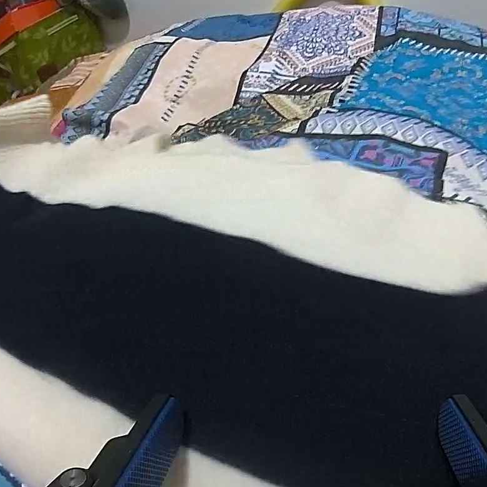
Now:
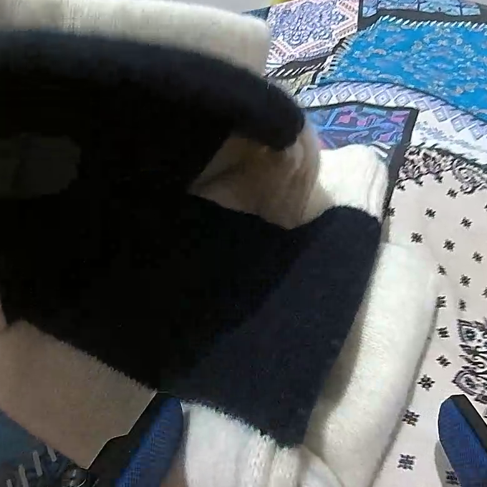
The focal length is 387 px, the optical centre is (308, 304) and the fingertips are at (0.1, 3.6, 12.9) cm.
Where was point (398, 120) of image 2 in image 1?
[428, 163]
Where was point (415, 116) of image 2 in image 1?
[444, 160]
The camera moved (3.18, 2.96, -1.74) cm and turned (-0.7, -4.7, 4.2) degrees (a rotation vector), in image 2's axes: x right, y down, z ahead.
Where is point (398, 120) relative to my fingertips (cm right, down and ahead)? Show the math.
Match in image 1: (428, 163)
Lens distortion: large, but it mostly cancels out here
Without the rotation = (428, 163) rotated by (0.7, 4.7, -4.2) degrees = (453, 144)
Disparity in x = 453 - 398 = 55 px
Pixels from centre = 453 - 308 = 145 px
Depth = (focal length * move right - pixels from centre * move ahead) / disparity = (387 * 3.18 - 145 * (-1.74)) / 55 = (1230.66 - (-252.3)) / 55 = 1482.96 / 55 = 27.0 cm
Right of the camera ~ 7.0 cm
Down from the camera ~ -14.3 cm
Offset = (right, down, depth) - fingertips = (7.0, -14.3, 27.0) - (0.1, 3.6, 12.9) = (6.9, -17.9, 14.1) cm
Is that point where the fingertips would close? no
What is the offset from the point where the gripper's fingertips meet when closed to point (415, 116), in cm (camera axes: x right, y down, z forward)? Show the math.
Match in image 1: (444, 160)
Lens distortion: large, but it mostly cancels out here
Without the rotation = (444, 160) rotated by (0.7, 4.7, -4.2) degrees = (470, 139)
Disparity in x = 470 - 415 = 55 px
Pixels from centre = 470 - 308 = 162 px
Depth = (focal length * move right - pixels from centre * move ahead) / disparity = (387 * 3.18 - 162 * (-1.74)) / 55 = (1230.66 - (-281.88)) / 55 = 1512.54 / 55 = 27.5 cm
Right of the camera ~ 8.6 cm
Down from the camera ~ -15.1 cm
Offset = (right, down, depth) - fingertips = (8.6, -15.1, 27.5) - (0.1, 3.6, 12.9) = (8.5, -18.7, 14.6) cm
Is that point where the fingertips would close? no
